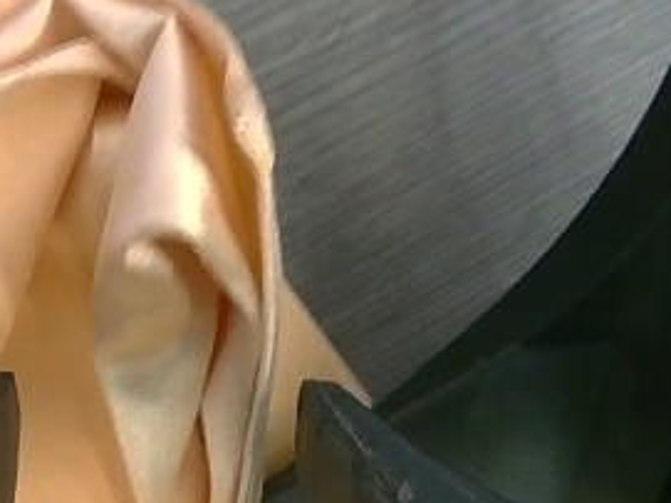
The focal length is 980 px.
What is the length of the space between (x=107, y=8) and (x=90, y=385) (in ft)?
0.215

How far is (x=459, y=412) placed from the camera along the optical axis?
17.2 centimetres

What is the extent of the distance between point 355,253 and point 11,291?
0.074 metres

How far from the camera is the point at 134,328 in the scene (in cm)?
14.9

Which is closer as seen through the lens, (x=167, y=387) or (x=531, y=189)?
(x=167, y=387)

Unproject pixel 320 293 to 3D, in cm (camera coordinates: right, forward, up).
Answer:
(-0.4, 20.3, -0.9)

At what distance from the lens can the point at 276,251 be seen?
0.156m

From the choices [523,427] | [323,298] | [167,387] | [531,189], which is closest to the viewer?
[167,387]

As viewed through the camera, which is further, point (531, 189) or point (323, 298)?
point (531, 189)

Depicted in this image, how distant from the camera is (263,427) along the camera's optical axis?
164mm

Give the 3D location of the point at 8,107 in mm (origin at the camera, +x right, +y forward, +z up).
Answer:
(-54, 154, 24)

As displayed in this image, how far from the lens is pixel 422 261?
214 mm

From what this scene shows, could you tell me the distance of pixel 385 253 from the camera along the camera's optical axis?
8.23 inches

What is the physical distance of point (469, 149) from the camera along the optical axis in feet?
0.710

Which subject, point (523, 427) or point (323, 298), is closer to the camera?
point (523, 427)

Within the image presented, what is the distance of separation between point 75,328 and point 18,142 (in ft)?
0.112

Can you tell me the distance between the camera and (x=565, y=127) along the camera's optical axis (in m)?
0.229

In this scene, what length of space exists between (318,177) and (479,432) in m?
0.059

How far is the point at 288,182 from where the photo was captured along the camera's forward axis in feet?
0.641

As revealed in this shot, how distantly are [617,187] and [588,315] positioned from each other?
0.068 feet

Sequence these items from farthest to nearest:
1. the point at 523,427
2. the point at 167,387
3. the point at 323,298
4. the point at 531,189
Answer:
the point at 531,189 → the point at 323,298 → the point at 523,427 → the point at 167,387

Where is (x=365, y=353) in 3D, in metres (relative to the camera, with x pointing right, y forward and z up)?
(0.006, 0.210, -0.022)

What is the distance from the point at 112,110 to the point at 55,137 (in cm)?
1.0
